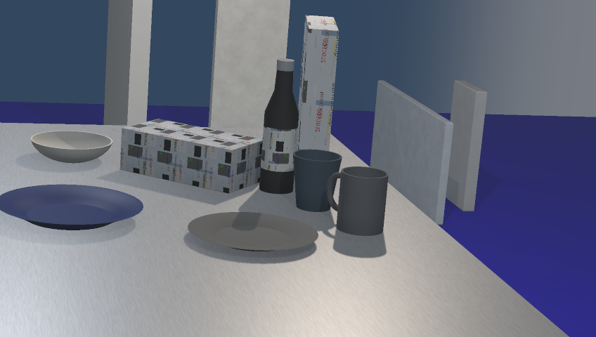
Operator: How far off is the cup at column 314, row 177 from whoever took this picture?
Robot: 215 centimeters
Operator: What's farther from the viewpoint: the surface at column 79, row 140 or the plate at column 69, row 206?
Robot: the surface at column 79, row 140
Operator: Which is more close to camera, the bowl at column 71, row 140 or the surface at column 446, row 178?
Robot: the bowl at column 71, row 140
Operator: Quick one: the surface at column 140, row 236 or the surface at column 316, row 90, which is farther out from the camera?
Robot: the surface at column 316, row 90
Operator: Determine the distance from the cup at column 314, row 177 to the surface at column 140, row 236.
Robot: 33 centimeters
